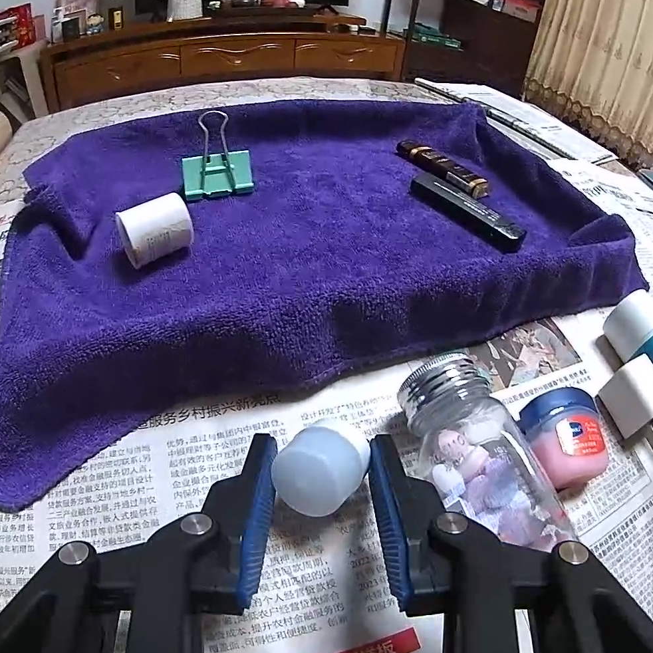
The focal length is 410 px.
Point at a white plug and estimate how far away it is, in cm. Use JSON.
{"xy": [638, 404], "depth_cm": 13.8}
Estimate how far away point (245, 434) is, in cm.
14.0
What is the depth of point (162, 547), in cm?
6.6
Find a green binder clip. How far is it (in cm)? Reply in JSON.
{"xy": [217, 177], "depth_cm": 22.5}
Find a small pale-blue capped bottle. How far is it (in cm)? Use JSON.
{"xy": [318, 471], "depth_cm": 10.0}
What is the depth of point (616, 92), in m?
1.60
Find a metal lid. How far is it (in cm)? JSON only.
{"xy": [443, 383], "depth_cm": 12.6}
